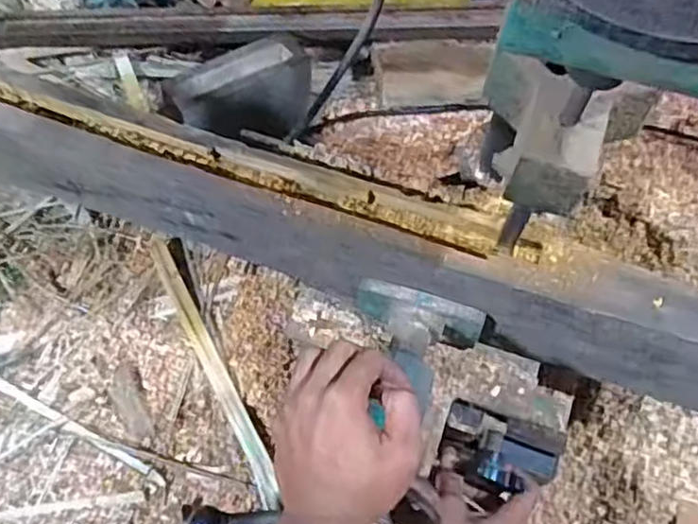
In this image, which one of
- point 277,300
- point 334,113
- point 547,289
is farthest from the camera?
point 334,113

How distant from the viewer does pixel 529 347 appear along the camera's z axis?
571mm

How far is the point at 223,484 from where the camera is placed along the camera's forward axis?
0.718 m

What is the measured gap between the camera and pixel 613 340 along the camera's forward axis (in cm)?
52.1

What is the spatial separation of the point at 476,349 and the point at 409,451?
21.1 centimetres

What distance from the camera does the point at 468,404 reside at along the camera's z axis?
1.939 feet

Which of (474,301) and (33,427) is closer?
(474,301)

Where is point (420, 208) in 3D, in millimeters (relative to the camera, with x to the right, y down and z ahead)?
(56, -42, 534)

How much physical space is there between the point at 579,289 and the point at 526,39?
273 millimetres

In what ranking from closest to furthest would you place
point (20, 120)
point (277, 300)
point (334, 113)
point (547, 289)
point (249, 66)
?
point (547, 289) < point (20, 120) < point (277, 300) < point (249, 66) < point (334, 113)

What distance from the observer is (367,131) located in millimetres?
892

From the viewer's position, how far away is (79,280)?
2.649 feet

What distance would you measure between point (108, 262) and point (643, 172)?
0.626 m

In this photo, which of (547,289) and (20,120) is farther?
(20,120)

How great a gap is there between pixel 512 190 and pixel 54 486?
0.607m

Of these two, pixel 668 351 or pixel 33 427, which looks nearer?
pixel 668 351

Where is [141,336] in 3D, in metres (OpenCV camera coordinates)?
(-0.233, 0.083, 0.762)

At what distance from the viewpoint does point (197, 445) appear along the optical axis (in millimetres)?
734

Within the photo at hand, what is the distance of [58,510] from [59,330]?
194 millimetres

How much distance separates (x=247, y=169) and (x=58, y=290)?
0.385 meters

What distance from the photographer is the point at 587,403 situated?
72.0cm

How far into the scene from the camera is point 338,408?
41.0cm

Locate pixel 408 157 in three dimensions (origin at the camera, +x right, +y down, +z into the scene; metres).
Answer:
(0.074, -0.130, 0.855)
